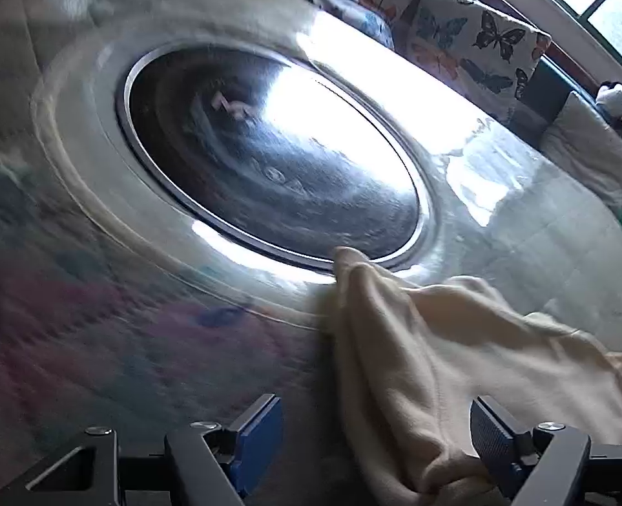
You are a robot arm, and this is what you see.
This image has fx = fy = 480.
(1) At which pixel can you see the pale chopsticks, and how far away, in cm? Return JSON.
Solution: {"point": null, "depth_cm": null}
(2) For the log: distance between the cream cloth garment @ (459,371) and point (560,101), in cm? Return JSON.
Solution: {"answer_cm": 228.1}
